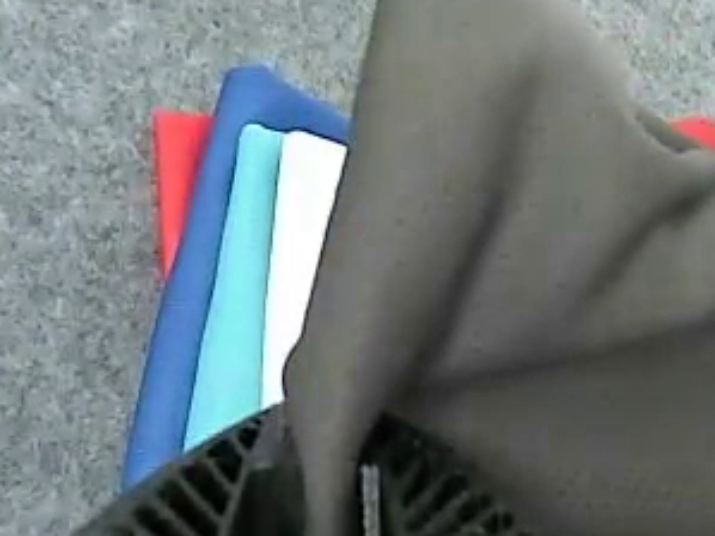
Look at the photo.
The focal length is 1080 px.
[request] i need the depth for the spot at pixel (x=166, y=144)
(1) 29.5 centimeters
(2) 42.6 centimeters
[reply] 1
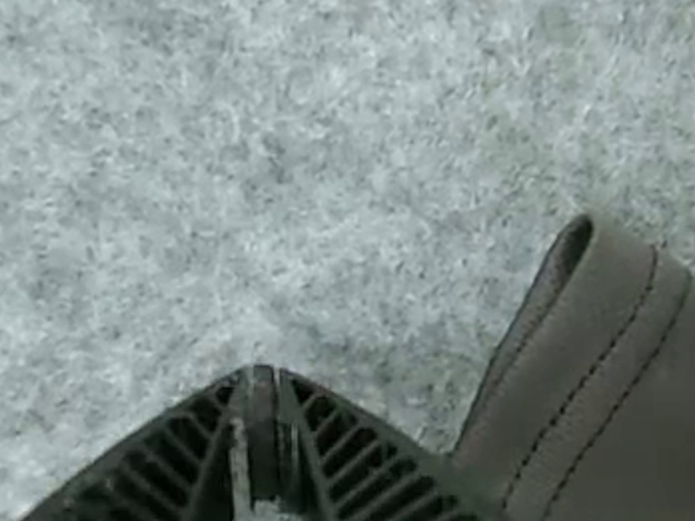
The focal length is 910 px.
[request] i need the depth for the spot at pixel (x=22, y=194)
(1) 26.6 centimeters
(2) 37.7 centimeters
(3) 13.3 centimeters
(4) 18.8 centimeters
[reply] 3
